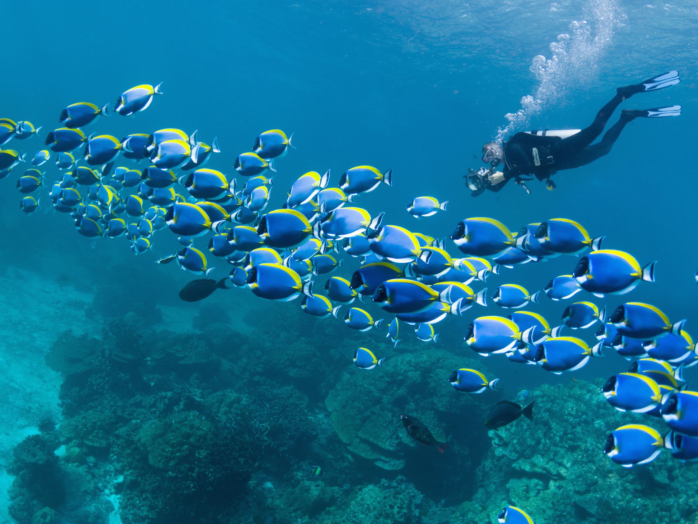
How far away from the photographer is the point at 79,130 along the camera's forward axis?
4.66 meters

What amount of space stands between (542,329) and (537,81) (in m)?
33.3

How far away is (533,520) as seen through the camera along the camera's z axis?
6555 millimetres

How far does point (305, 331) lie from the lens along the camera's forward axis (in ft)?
48.0

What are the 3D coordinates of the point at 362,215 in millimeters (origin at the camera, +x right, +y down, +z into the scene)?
(130, -440, 3342)

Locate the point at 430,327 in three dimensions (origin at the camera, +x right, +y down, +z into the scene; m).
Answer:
(1.05, 0.85, 4.57)

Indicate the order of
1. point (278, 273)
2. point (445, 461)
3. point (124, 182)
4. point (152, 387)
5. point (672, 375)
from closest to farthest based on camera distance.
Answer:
point (278, 273) → point (672, 375) → point (124, 182) → point (445, 461) → point (152, 387)

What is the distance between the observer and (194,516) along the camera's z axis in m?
5.83

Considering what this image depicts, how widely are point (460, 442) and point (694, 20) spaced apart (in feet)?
78.3

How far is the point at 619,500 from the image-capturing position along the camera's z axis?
6133 millimetres

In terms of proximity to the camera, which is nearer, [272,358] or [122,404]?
[122,404]

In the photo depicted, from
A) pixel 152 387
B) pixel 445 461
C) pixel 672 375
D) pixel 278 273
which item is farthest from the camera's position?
pixel 152 387

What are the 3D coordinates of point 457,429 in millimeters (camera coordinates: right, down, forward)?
(2718, 4189, 8844)

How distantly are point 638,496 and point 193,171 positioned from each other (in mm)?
8940

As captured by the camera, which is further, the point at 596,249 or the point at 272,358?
the point at 272,358

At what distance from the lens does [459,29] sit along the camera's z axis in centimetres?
2439

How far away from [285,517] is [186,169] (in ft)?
19.6

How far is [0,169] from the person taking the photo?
16.7ft

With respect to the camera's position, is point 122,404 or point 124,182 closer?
point 124,182

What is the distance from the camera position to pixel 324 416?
32.4ft

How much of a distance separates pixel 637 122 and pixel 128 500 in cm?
4467

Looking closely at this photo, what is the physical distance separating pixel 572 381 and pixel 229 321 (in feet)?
48.7

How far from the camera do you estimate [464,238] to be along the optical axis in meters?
2.97
